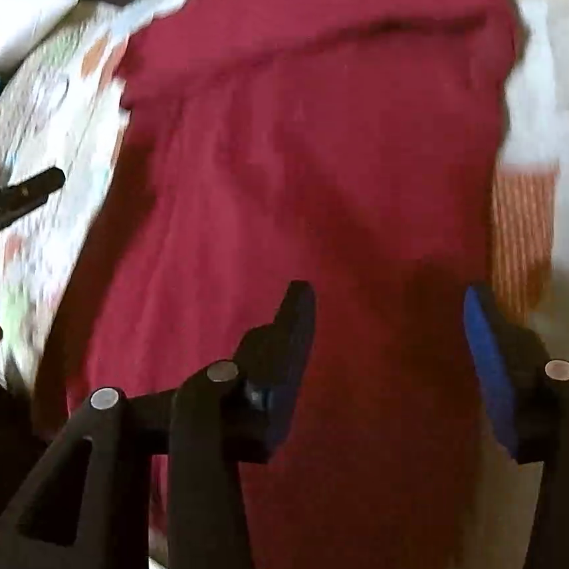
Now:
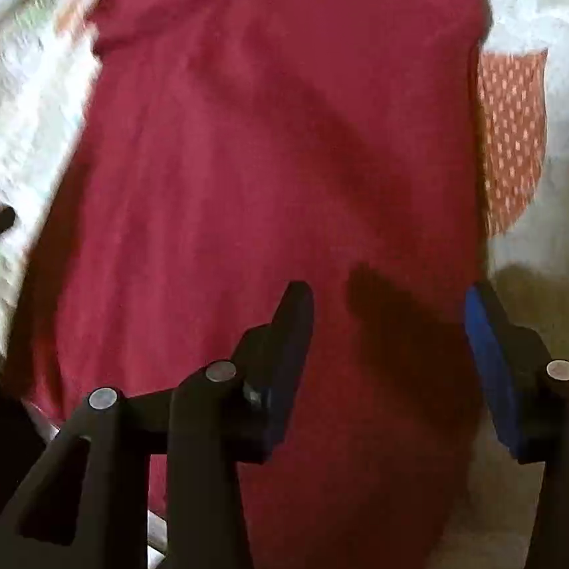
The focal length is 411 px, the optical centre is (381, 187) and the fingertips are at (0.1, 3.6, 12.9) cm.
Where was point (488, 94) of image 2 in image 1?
[502, 207]
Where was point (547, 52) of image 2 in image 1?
[560, 164]
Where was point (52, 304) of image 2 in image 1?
[81, 354]
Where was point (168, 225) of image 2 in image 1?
[196, 303]
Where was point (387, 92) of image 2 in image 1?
[406, 200]
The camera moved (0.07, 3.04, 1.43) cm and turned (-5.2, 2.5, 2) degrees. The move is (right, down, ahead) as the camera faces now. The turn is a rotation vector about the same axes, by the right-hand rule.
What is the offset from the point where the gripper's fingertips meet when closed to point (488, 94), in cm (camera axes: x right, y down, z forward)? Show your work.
Same point in image 1: (502, 207)
Lens distortion: small
Without the rotation = (502, 207) rotated by (5.2, -2.5, -2) degrees = (483, 166)
Disparity in y = 166 - 94 = 72 px
Pixels from centre = 166 - 187 = -21 px
Depth = (focal length * move down - pixels from centre * move ahead) / disparity = (411 * 3.04 - (-21) * 1.43) / 72 = (1249.44 - (-30.03)) / 72 = 1279.47 / 72 = 17.8 cm
Right of the camera: about 4.9 cm
Down from the camera: about -4.2 cm
From the fingertips = (right, down, depth) - fingertips = (4.9, -4.2, 17.8) - (0.1, 3.6, 12.9) = (4.8, -7.8, 4.9) cm
Between the fingers? no
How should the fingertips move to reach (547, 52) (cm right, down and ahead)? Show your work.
Same point in image 1: (560, 164)
Lens distortion: too large to triangulate
Estimated depth: about 17.0 cm
Right of the camera: about 7.6 cm
Down from the camera: about -6.2 cm
From the fingertips = (right, down, depth) - fingertips = (7.6, -6.2, 17.0) - (0.1, 3.6, 12.9) = (7.5, -9.8, 4.1) cm
Between the fingers? no
